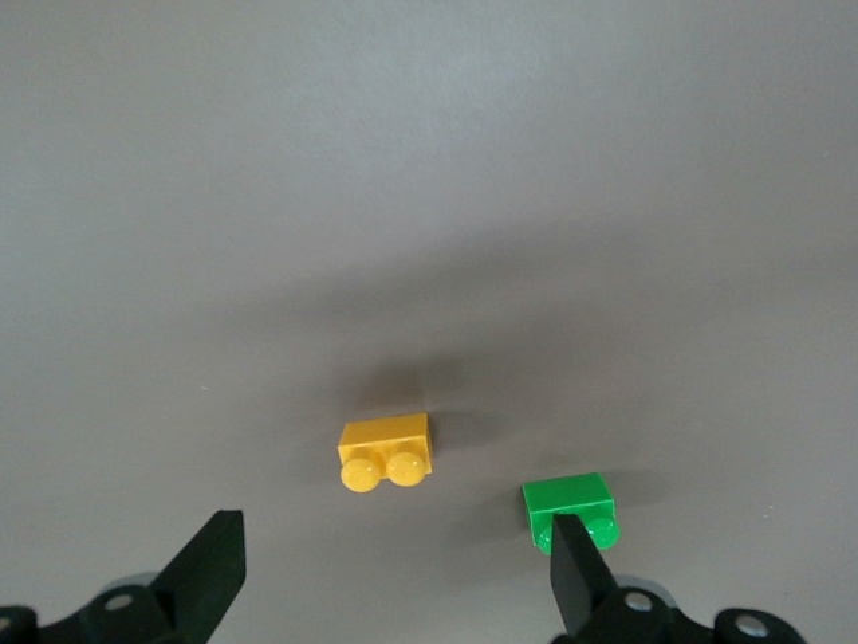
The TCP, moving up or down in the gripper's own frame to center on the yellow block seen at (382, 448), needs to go 38 mm down.
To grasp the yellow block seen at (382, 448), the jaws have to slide left.
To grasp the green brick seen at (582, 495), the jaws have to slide right.
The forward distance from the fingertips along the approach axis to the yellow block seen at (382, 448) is 193 mm.
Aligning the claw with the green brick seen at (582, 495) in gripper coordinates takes 122 mm right and 84 mm down.
